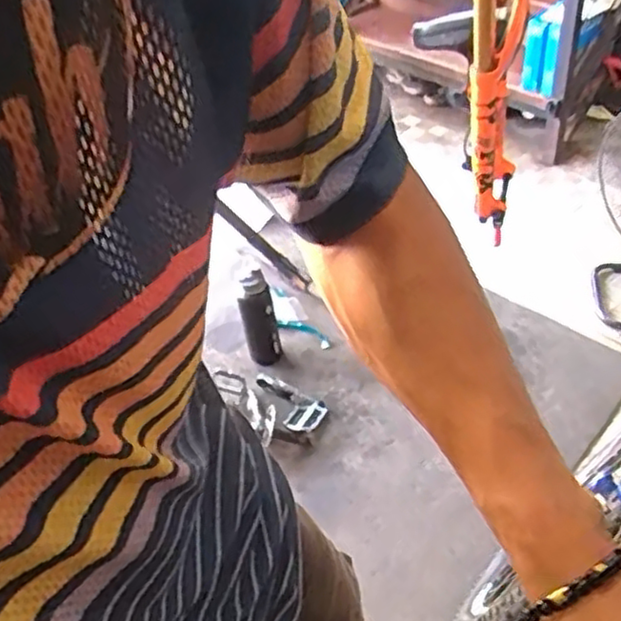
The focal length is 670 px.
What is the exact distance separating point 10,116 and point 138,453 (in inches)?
5.74

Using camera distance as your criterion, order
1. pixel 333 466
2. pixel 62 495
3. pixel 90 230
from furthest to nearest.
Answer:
pixel 333 466, pixel 62 495, pixel 90 230

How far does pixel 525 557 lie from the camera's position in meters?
0.294

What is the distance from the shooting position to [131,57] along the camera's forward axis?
24.0 centimetres

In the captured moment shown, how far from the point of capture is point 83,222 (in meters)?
0.231

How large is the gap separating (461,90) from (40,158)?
125.2 cm

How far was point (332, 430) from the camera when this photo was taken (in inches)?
66.31

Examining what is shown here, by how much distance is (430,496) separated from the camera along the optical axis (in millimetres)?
1473

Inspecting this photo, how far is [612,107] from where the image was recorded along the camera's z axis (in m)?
2.639

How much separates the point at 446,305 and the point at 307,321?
5.491 feet

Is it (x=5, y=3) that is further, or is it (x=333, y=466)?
(x=333, y=466)

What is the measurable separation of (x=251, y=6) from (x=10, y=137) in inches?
4.62

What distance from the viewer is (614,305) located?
2071mm

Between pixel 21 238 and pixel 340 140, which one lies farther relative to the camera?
pixel 340 140

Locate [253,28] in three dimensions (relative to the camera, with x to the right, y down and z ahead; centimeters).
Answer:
(-2.1, -10.9, 27.9)

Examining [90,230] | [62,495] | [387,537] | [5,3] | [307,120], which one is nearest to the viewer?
[5,3]

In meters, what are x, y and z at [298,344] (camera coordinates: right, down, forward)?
(-0.030, 0.103, 1.942)

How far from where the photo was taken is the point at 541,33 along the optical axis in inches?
96.26

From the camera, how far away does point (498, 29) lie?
122.9 centimetres

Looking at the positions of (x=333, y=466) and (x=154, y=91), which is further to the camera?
(x=333, y=466)

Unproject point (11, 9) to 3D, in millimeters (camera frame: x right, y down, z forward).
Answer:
(-79, -79, 196)

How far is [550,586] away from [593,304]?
1.971 metres

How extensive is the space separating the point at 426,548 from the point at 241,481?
1.068 m
